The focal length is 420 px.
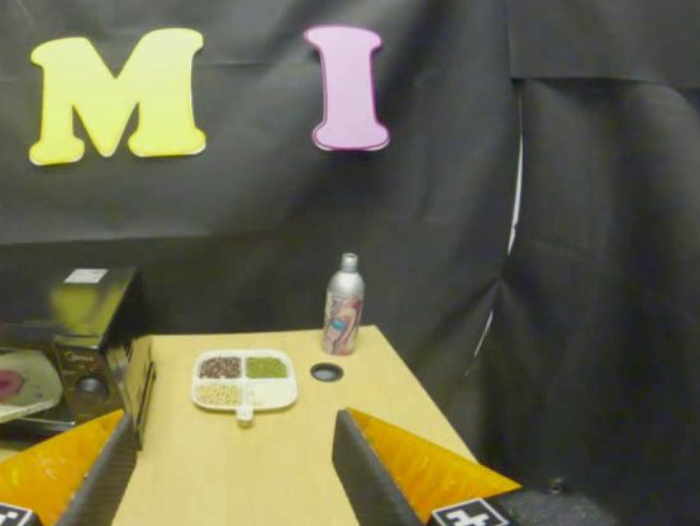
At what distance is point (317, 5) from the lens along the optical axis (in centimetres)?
67.8

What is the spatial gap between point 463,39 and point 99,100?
0.81m

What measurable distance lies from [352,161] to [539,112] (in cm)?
47.8

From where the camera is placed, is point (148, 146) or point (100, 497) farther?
point (148, 146)

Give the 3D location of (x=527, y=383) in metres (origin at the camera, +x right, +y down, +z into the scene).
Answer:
(0.458, 0.320, 0.888)

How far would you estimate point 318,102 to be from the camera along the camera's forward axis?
73.9 cm

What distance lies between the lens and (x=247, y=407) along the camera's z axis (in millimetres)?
511

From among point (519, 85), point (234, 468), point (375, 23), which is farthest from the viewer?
point (519, 85)

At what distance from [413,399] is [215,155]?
0.59 metres

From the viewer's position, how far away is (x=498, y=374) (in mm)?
990

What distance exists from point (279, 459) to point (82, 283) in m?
0.37

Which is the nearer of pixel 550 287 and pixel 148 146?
pixel 148 146

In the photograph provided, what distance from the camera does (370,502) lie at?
10.4 cm

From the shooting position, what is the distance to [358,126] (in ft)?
2.54

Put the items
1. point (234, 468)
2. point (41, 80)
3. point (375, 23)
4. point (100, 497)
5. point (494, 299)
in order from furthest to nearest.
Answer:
point (494, 299) > point (375, 23) > point (41, 80) > point (234, 468) > point (100, 497)

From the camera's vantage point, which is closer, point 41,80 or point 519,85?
point 41,80

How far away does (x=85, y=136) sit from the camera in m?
0.61

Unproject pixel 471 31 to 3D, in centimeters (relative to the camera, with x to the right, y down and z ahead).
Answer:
(34.2, -60.3, 78.6)

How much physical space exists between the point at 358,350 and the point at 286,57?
0.64 metres

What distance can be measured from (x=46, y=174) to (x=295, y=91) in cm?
52.1

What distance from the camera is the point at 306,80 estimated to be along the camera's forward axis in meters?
0.72

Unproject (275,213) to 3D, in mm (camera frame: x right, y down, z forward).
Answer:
(-143, -109, 776)

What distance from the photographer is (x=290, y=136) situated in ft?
2.43
